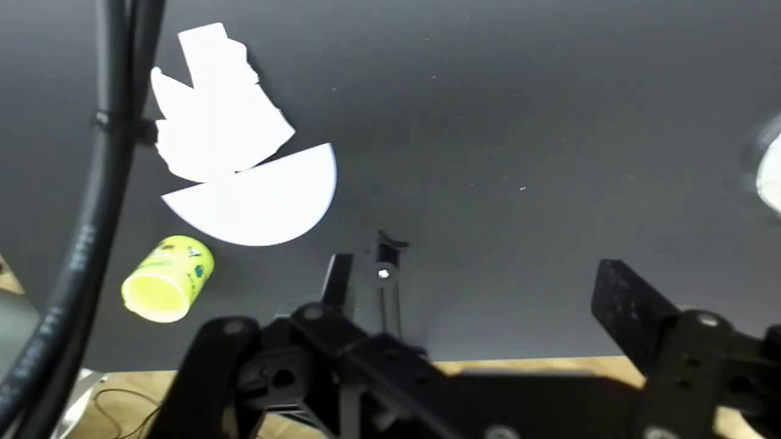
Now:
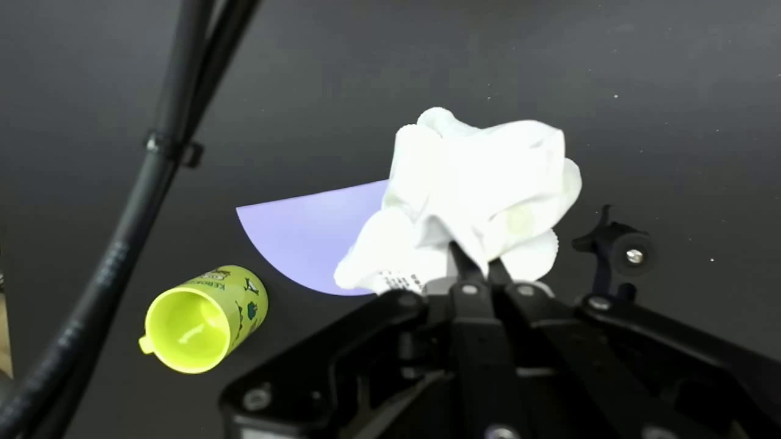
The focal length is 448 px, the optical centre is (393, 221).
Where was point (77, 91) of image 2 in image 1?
out of view
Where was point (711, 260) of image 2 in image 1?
[523, 186]
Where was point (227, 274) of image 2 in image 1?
[172, 249]
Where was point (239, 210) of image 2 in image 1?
[164, 197]
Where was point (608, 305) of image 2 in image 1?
on the gripper
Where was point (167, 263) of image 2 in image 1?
[125, 240]
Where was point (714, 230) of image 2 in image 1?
[523, 166]
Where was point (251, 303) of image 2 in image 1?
[197, 266]
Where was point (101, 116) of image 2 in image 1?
[24, 140]
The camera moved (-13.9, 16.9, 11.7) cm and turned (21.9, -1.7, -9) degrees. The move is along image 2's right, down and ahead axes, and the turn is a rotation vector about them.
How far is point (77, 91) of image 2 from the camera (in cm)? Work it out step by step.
Same point in image 1: out of view, so can't triangulate
Depth ≈ 50.3 cm
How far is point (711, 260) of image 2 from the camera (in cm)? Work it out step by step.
Same point in image 1: (523, 186)
Lens distortion: small
Without the rotation = (523, 186) rotated by (-21.9, 1.7, 9) degrees = (535, 385)
Disparity in x = 535 - 711 = -176 px
Pixels from centre = 535 - 393 = 142 px
Depth = (focal length * move right - pixels from centre * move ahead) / disparity = (448 * (-13.9) - 142 * 11.7) / (-176) = (-6227.2 - 1661.4) / (-176) = -7888.6 / (-176) = 44.8 cm
